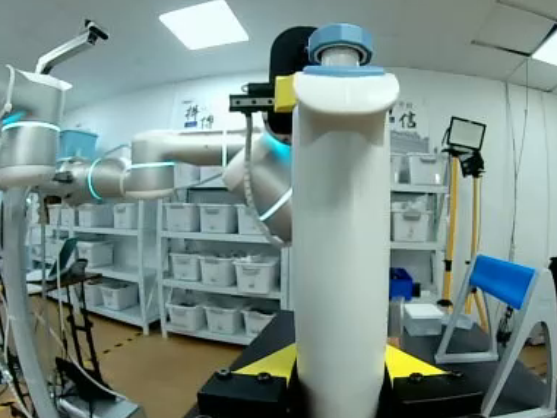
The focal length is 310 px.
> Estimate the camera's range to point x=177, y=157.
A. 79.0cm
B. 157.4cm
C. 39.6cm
A
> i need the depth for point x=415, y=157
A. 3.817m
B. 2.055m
B
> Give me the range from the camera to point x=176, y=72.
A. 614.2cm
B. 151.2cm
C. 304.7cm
C
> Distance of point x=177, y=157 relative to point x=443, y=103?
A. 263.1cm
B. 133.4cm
A
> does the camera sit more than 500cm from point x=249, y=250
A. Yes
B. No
B
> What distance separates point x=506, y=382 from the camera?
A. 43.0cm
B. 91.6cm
A
